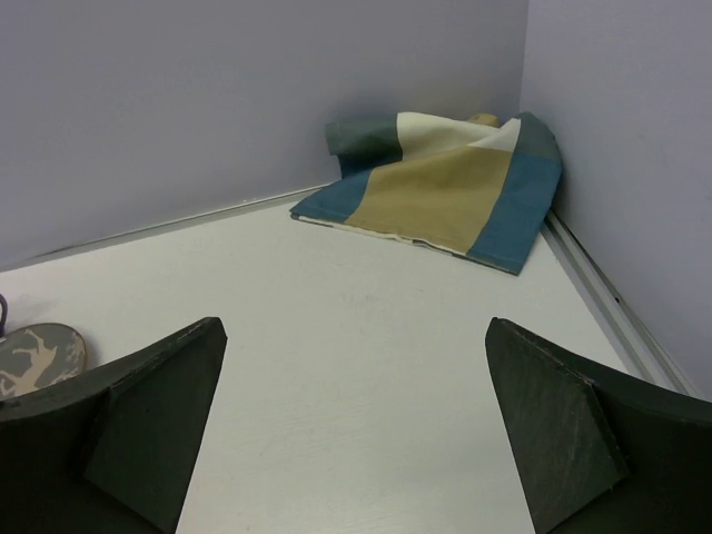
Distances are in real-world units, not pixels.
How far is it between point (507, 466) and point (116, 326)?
1.723ft

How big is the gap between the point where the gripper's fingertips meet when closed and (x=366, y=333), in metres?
0.37

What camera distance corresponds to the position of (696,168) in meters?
0.38

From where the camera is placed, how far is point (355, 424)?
1.478 feet

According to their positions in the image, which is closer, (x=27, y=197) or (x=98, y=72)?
(x=98, y=72)

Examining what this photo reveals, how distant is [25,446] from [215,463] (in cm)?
44.0

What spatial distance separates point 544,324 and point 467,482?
0.634 ft

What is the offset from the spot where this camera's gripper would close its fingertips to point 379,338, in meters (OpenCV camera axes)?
(0.032, 0.064, 0.360)

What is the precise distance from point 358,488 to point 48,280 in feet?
1.99

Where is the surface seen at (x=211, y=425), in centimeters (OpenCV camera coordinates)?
(-15.5, 17.7, 48.1)

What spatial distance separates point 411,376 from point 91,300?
49.2cm

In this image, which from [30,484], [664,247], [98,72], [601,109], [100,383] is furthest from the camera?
[98,72]

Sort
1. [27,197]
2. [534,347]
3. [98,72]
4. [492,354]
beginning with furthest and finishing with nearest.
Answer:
1. [27,197]
2. [98,72]
3. [492,354]
4. [534,347]

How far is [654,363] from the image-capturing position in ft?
1.49

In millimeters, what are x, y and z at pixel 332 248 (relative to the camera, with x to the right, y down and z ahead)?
(-28, -24, 620)

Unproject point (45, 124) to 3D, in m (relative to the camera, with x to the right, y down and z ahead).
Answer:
(-0.433, -0.199, 0.610)

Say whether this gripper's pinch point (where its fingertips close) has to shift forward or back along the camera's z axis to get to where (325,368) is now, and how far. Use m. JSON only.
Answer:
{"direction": "forward", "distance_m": 0.349}

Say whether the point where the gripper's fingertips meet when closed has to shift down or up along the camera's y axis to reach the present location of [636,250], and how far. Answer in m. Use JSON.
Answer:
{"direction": "up", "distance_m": 0.037}

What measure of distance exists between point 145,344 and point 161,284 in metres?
0.10

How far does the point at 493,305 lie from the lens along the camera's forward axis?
514 millimetres

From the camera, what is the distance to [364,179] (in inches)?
27.12

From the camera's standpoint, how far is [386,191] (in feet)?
2.21

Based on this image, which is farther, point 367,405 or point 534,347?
point 367,405

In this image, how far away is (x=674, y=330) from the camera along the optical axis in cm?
46.0

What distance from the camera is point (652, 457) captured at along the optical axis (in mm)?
65

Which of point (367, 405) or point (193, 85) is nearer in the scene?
point (367, 405)

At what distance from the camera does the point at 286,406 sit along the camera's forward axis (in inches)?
18.84
